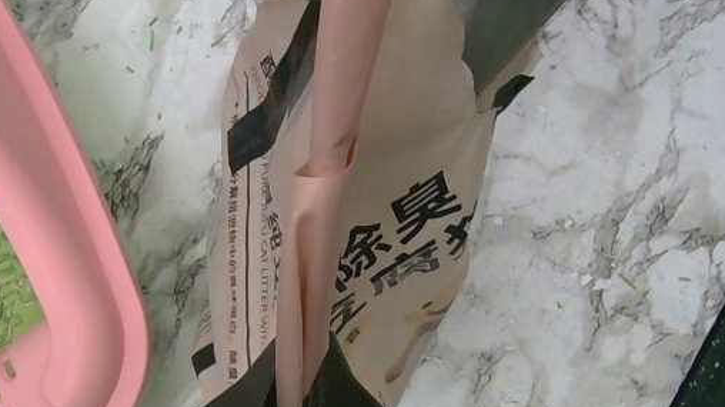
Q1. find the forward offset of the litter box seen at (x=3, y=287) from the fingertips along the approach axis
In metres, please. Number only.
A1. 0.149

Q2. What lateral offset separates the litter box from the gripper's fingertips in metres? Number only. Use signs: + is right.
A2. -0.209

